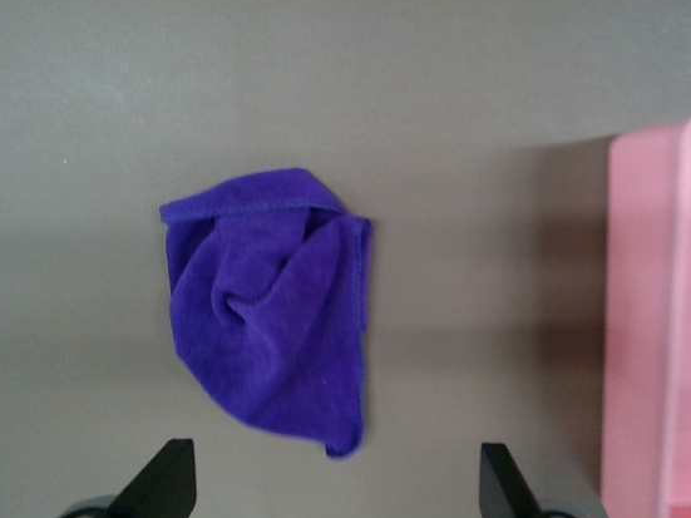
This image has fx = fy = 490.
Measured from the fingertips, the cloth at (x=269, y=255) is 17 centimetres away.
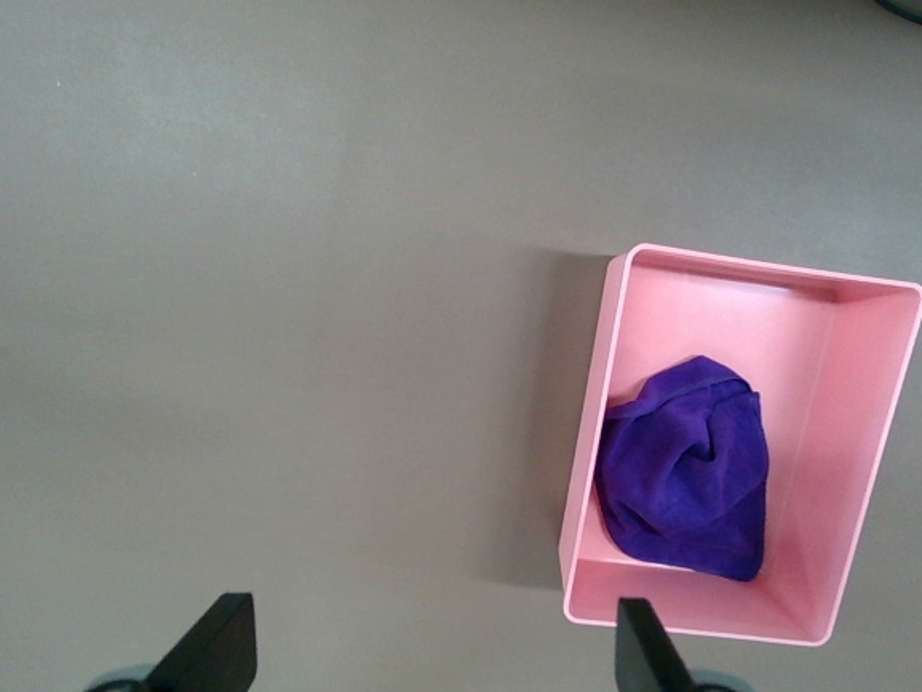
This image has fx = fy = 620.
Measured from the fingertips, the cloth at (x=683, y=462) is 45 centimetres away.
